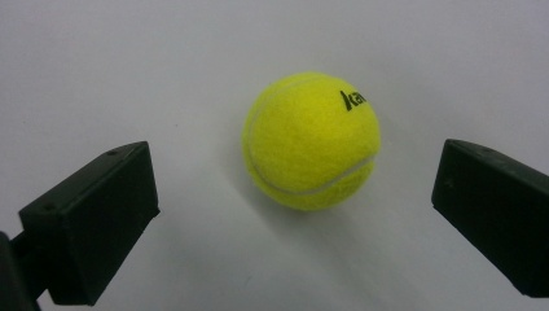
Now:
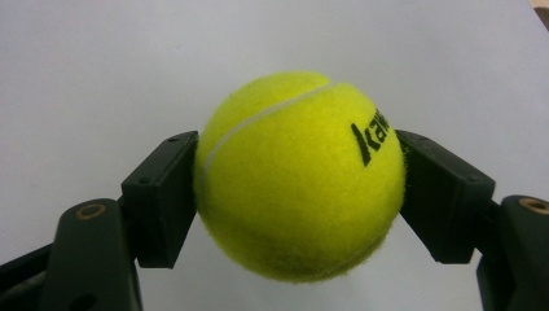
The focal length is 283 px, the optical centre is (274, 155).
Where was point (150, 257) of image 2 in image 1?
on the gripper
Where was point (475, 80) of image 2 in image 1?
out of view
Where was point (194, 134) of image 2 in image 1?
on the gripper
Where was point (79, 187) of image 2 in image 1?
[26, 107]
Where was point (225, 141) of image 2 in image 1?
moved
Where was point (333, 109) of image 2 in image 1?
moved
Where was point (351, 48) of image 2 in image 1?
out of view
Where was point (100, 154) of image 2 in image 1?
[52, 72]
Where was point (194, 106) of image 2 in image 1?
[154, 16]
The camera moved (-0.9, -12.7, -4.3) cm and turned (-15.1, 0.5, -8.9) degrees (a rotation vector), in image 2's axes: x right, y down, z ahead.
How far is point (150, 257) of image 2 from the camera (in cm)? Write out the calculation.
In image 1: it moves with the camera, so can't triangulate
Depth by eye ≈ 7.6 cm
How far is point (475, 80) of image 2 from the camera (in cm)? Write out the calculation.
In image 1: out of view, so can't triangulate
Depth by eye ≈ 22.0 cm
